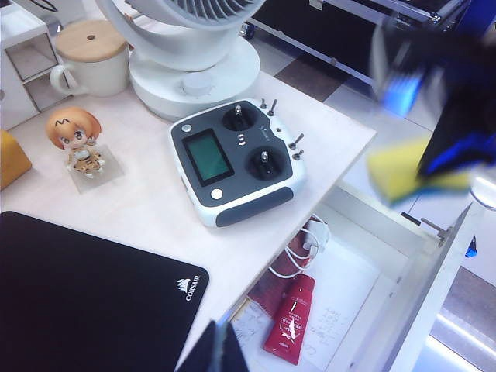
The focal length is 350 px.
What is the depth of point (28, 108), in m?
0.518
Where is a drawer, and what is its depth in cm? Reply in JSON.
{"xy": [434, 287], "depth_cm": 43.8}
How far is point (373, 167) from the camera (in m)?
0.358
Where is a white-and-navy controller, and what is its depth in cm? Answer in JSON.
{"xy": [236, 159], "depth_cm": 44.2}
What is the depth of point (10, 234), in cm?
41.4
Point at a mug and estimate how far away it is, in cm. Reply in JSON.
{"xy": [92, 56], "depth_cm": 50.4}
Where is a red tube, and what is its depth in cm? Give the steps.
Location: (291, 319)
Opposite edges: (279, 357), (311, 276)
Apparent size = √((311 - 279)² + (357 - 276)²) = 87 px
Physical size ≈ 12.4 cm
Depth = focal length · physical size / apparent size = 350 · 12.4 / 87 = 49.9 cm
